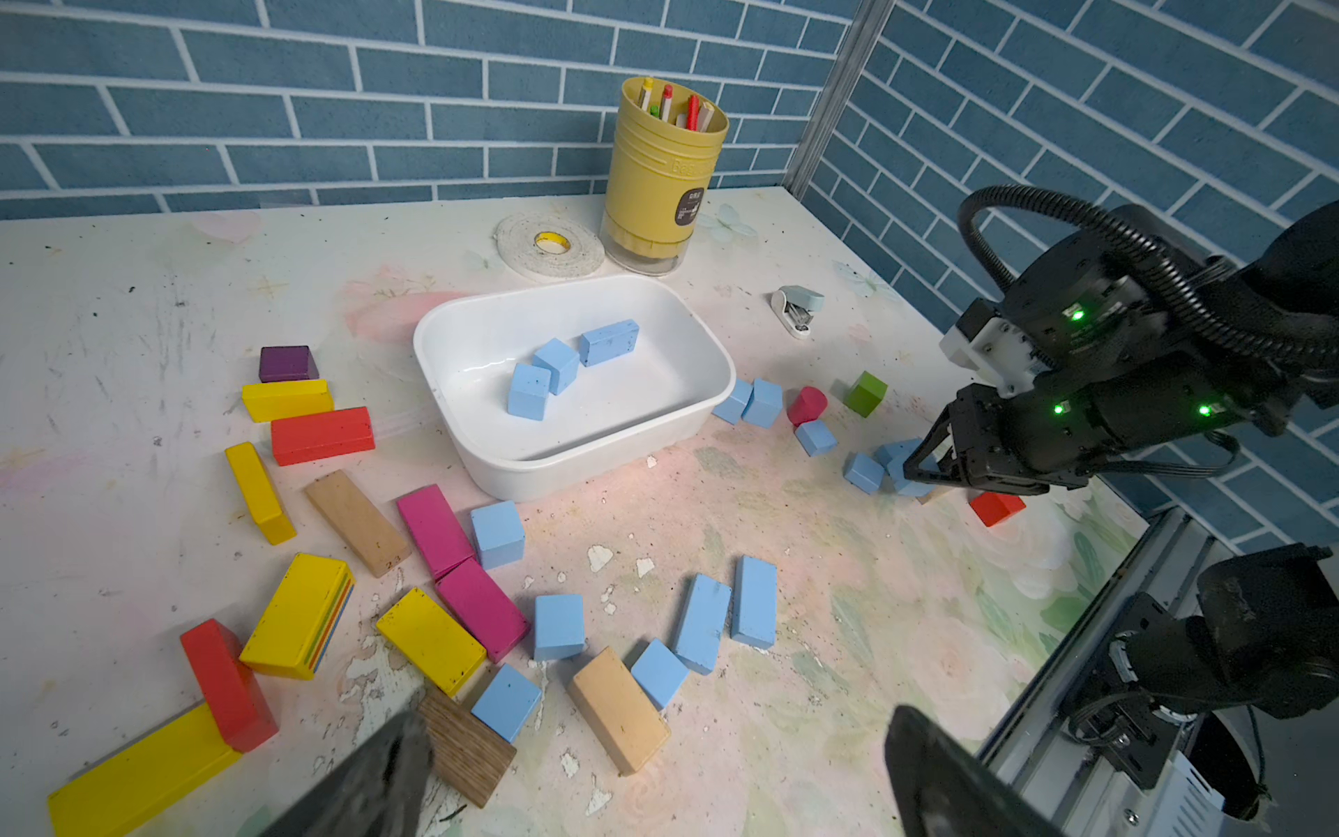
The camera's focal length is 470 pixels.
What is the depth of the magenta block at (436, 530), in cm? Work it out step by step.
True size ≈ 5.9 cm
Edge pixels: (417, 491), (455, 567)
Size in the image = sqrt((455 - 417)^2 + (567 - 491)^2) = 85 px
Depth = focal length * true size / size in the image = 470 * 5.9 / 85 = 32.6 cm
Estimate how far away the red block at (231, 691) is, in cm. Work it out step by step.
True size ≈ 6.5 cm
Edge pixels: (201, 624), (256, 746)
Size in the image = sqrt((256 - 201)^2 + (746 - 624)^2) = 134 px
Depth = focal length * true size / size in the image = 470 * 6.5 / 134 = 22.8 cm
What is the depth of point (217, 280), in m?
0.398
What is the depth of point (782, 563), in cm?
38.9
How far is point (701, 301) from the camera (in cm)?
56.3
